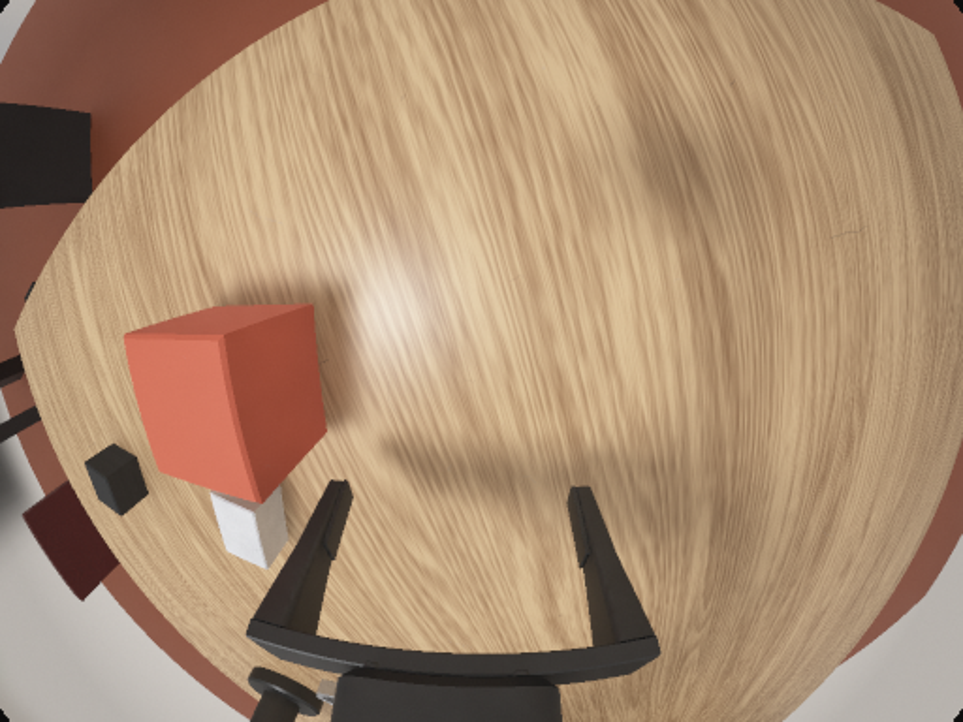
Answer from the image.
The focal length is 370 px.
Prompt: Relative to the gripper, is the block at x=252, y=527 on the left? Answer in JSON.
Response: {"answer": true}

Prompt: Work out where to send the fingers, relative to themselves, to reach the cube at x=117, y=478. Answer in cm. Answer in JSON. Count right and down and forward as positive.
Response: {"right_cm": -23.1, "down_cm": 4.0, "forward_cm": 0.7}

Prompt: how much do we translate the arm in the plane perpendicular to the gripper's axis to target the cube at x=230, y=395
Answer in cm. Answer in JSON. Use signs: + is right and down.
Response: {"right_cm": -6.1, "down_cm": -5.1}

